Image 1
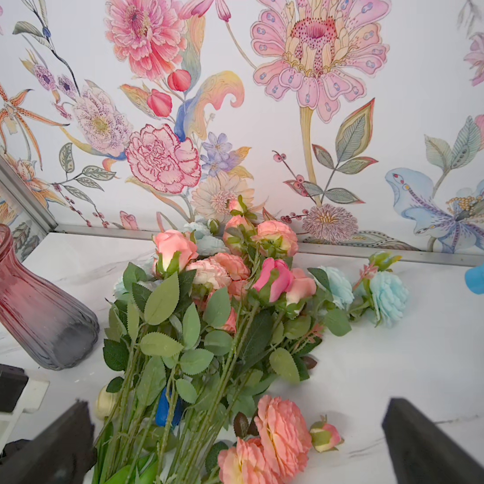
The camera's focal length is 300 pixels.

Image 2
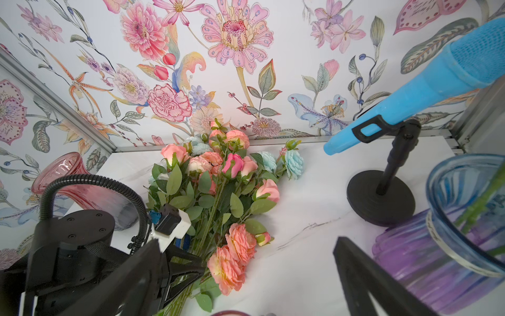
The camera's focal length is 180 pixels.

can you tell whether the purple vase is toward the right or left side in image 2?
right
